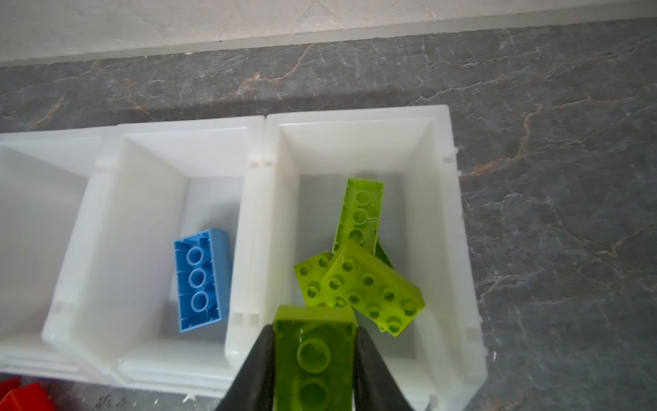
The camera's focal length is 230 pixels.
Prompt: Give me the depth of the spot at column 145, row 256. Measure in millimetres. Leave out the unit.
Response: 189

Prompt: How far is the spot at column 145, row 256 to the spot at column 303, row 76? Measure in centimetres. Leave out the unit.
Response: 23.1

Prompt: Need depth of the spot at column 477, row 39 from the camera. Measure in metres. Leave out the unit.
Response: 0.247

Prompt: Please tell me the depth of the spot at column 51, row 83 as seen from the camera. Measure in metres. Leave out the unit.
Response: 0.325

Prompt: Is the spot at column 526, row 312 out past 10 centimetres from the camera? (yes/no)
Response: Yes

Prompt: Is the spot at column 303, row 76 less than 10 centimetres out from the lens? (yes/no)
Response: No

